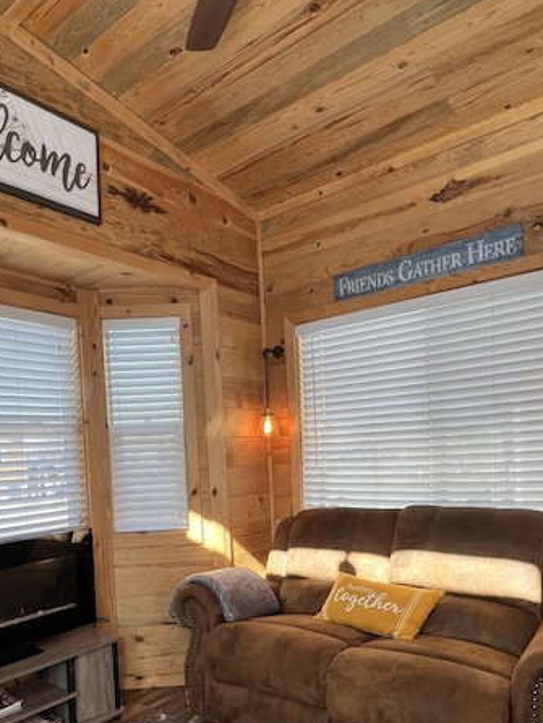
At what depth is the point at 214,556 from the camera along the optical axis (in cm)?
349

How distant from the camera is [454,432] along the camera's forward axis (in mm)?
3472

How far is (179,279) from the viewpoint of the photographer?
11.7ft

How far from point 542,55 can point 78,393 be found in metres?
2.88

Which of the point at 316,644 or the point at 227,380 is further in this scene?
the point at 227,380

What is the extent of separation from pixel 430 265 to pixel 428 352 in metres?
0.50

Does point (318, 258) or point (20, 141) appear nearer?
point (20, 141)

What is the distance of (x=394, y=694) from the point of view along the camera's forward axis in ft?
7.02

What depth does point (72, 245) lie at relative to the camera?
289cm

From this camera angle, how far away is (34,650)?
2.56m

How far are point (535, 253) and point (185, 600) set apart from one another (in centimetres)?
258

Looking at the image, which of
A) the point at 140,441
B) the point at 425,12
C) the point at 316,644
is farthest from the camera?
the point at 140,441

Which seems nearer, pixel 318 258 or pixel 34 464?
pixel 34 464

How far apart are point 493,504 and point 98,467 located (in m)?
2.29

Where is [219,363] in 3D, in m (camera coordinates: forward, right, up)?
(3.78, -0.36, -0.05)

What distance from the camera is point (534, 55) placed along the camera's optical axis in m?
3.24

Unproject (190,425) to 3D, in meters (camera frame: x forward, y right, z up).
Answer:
(3.62, -0.54, -0.43)

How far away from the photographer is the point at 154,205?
3.49 metres

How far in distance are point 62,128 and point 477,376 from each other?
253cm

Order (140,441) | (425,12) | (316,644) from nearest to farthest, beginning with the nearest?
(316,644), (425,12), (140,441)

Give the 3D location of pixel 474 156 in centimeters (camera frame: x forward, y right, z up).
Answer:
(363, 105, 105)

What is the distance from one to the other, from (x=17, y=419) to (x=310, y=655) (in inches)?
79.0

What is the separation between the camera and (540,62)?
3283mm
